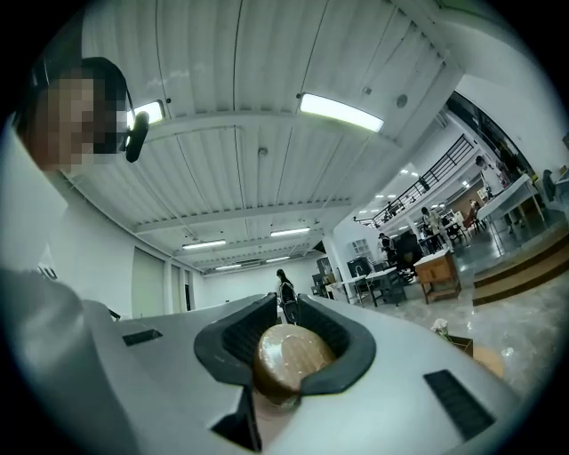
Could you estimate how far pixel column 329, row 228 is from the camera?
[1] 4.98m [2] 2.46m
[1]
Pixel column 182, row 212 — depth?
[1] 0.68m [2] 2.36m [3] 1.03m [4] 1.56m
[2]
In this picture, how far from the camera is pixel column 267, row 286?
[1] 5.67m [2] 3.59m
[1]
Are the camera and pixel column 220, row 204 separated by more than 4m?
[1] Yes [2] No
[2]
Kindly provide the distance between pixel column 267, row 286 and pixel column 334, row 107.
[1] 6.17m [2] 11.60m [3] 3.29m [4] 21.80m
[1]
